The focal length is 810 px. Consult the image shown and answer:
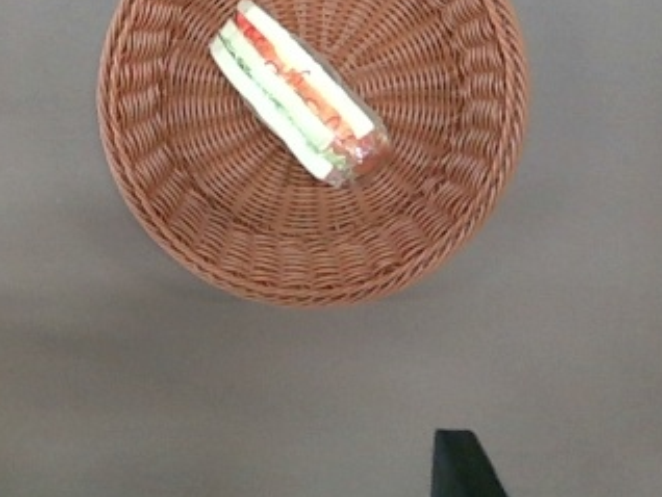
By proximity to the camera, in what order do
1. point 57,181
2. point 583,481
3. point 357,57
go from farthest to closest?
point 583,481
point 57,181
point 357,57

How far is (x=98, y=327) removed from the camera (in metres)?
0.642

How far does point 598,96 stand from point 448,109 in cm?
11.6

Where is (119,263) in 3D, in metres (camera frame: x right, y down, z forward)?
(-0.167, 0.011, 0.628)

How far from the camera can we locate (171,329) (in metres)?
0.645

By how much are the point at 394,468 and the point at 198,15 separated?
0.398 meters

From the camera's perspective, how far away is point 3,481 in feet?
2.215

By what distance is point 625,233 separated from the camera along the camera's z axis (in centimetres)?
64.4

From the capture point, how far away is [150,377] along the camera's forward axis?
2.152 ft

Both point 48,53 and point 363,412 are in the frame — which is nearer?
point 48,53

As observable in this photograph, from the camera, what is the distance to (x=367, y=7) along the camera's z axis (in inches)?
22.39

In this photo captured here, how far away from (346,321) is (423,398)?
91 millimetres

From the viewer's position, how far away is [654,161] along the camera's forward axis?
2.062ft

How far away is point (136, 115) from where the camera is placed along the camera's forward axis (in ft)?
1.839

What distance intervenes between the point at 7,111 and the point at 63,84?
0.049m

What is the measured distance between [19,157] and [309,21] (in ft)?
0.800

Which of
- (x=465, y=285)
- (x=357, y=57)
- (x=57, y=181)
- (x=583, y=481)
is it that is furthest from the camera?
(x=583, y=481)

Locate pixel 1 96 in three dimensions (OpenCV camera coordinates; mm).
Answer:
(-250, -115, 586)

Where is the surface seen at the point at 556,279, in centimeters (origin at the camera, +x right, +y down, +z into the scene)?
(17.5, 2.3, 65.1)

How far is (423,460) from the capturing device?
68.9cm

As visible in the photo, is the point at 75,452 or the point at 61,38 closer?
the point at 61,38

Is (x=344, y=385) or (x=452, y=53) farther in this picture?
(x=344, y=385)

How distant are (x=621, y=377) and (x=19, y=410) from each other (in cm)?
48.9
